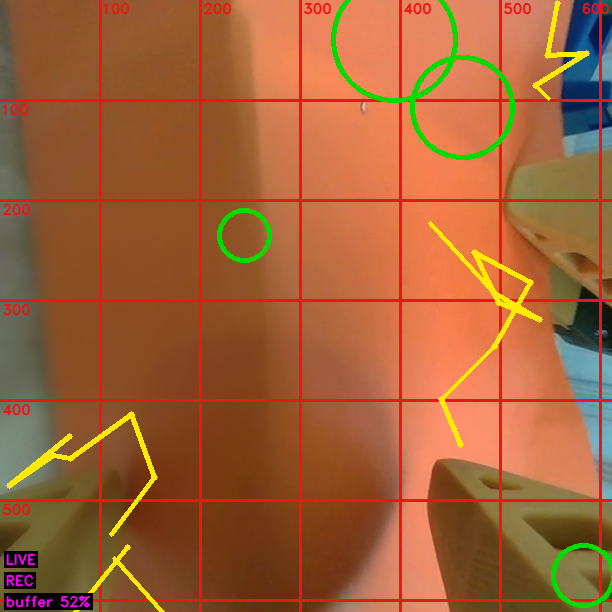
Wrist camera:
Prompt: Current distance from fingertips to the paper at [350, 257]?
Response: The gap is 45 millimetres.

